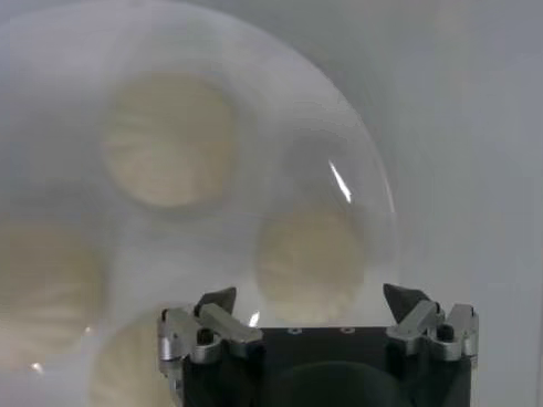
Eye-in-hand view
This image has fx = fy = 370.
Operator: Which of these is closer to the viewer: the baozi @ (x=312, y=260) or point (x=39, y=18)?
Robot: Point (x=39, y=18).
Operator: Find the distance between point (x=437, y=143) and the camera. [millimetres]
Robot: 305 mm.
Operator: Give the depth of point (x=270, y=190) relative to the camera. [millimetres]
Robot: 261 mm.
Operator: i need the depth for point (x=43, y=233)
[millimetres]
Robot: 225 mm.
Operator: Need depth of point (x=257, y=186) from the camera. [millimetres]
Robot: 258 mm.
